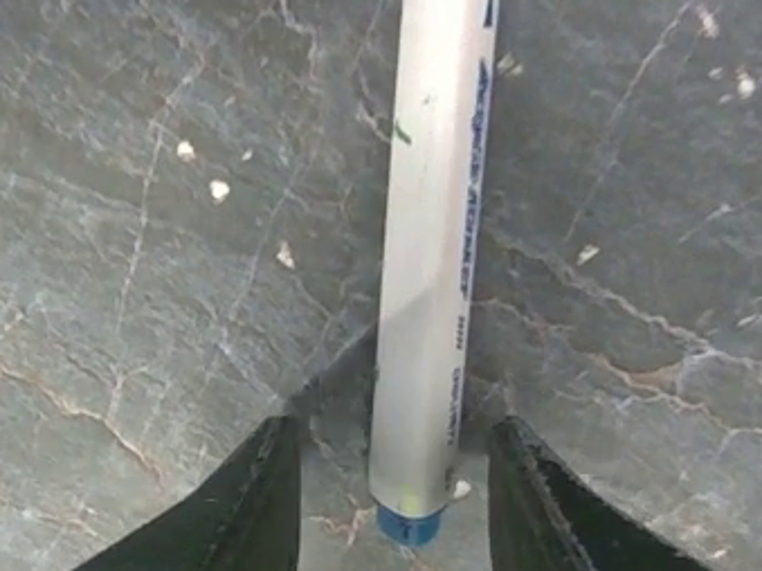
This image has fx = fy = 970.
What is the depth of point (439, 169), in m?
0.132
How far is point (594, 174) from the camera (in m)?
0.143
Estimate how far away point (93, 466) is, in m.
0.154
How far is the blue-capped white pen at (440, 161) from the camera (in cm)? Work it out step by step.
True span ≈ 1.3 cm
Endpoints: (389, 158), (483, 165)
Apparent span = √((483 - 389)² + (165 - 158)²) = 94 px
Distance = focal length × true span / apparent span = 970 × 1.3 / 94 = 13.4 cm
